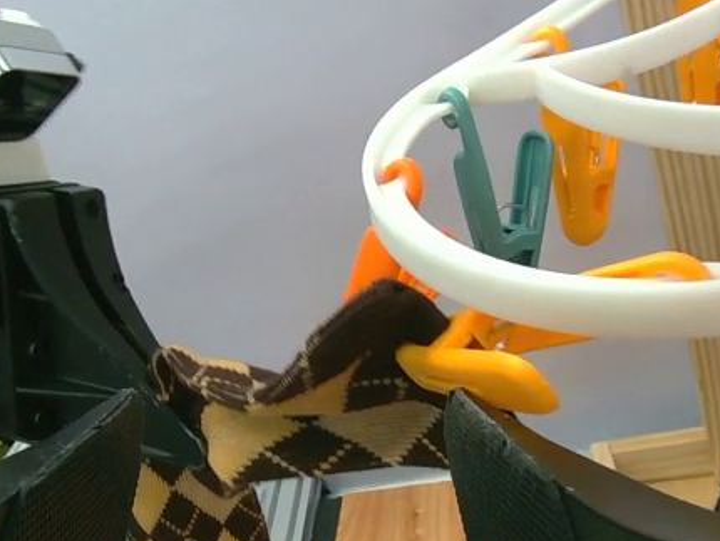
Looking at this photo, what's the depth of the spot at [305, 431]? Measure in cm. Answer: 21.9
Tell me if the spot at [692, 300] is beyond 20 centimetres from the camera. Yes or no? Answer: No
Tell me how far into the scene the orange plastic clip at [476, 372] sits, measured from the camera. Measure in cm. Answer: 16.0
From the camera's point of view, is the spot at [349, 113] more than 80 centimetres away? Yes or no? Answer: No
Given 30 centimetres, is the spot at [221, 119] nearer the camera than that? Yes or no? Answer: No
closest to cam between the spot at [576, 536] and the spot at [230, 84]? Answer: spot at [576, 536]
Calculate the distance from the orange plastic clip at [476, 372] to the spot at [349, 113]. Measure in cm. Answer: 42.8
Find the distance between the spot at [543, 302] and the camera. Measure in cm. Answer: 13.6
